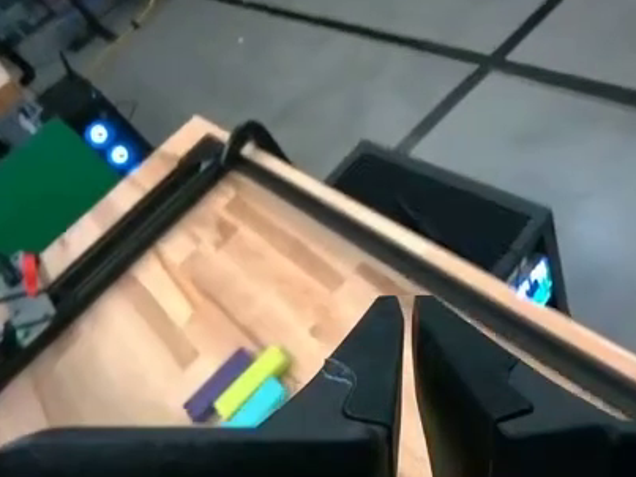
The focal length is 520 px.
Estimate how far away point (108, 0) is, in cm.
411.3
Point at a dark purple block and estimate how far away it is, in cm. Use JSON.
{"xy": [199, 406], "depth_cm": 46.9}
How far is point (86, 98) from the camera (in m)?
1.917
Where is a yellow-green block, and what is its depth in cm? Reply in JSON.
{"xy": [269, 365], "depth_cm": 46.7}
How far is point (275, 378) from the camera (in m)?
0.462
